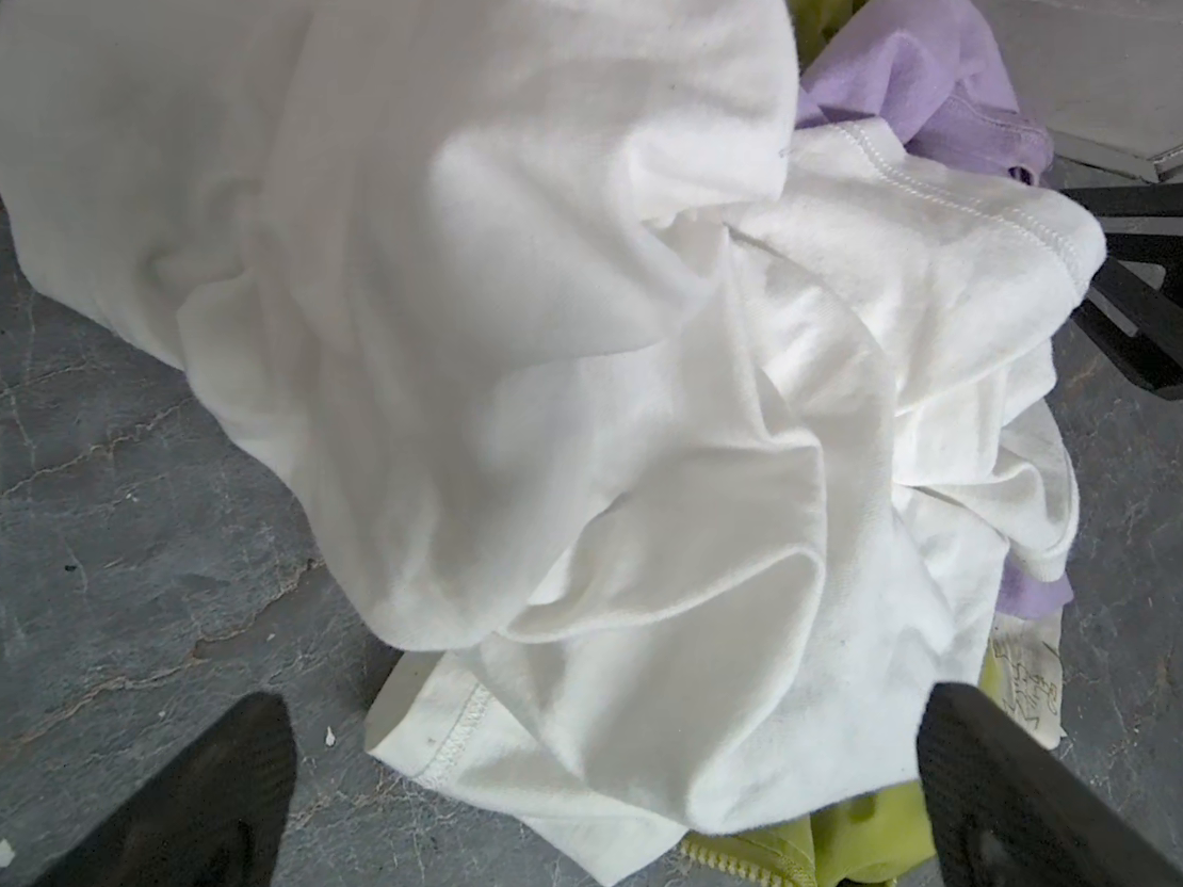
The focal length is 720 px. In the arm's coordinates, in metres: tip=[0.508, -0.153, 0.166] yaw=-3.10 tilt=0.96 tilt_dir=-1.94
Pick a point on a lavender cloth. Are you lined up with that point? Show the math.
Lavender cloth: pixel (907, 66)
Where the gripper would land if lowered straight down: (360, 697)
Gap right in the picture ≈ 0.123 m
Gap up in the picture ≈ 0.172 m
Picture right, in the arm's axes = (cos(yaw), sin(yaw)) = (cos(-3.10), sin(-3.10)) = (-0.999, -0.042)
Picture up, in the arm's axes = (-sin(yaw), cos(yaw)) = (0.042, -0.999)
Move = gap right × picture right + gap up × picture up = 0.123 × (-0.999, -0.042) + 0.172 × (0.042, -0.999) = (-0.116, -0.177) m
Goal = tip + move = (0.508, -0.153) + (-0.116, -0.177) = (0.392, -0.330) m
Distance to move = √((-0.116)² + (-0.177)²) = 0.212 m
Lined up (within 0.02 m)? 0.212 ≥ 0.02, so no
